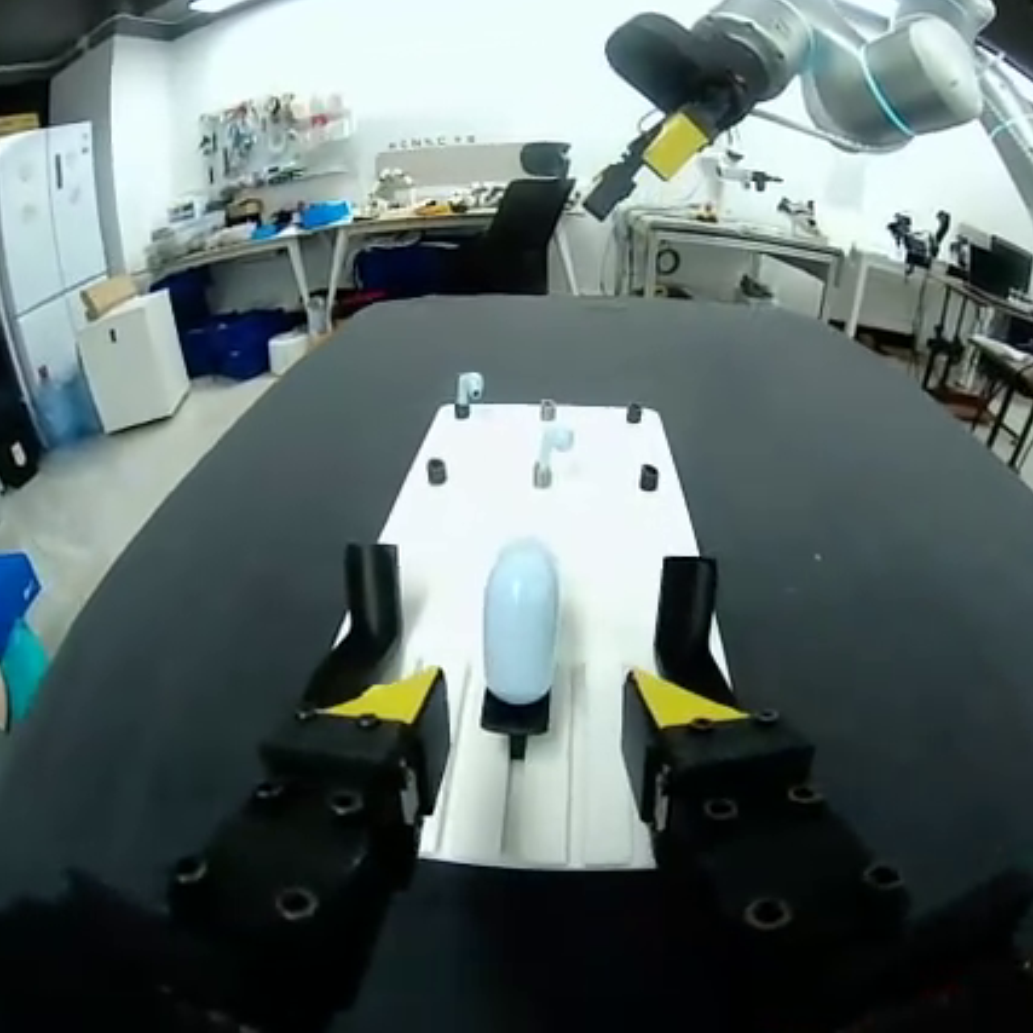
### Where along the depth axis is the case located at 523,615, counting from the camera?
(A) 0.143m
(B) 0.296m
A

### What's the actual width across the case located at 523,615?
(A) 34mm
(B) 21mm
B

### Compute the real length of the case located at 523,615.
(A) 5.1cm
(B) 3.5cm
A

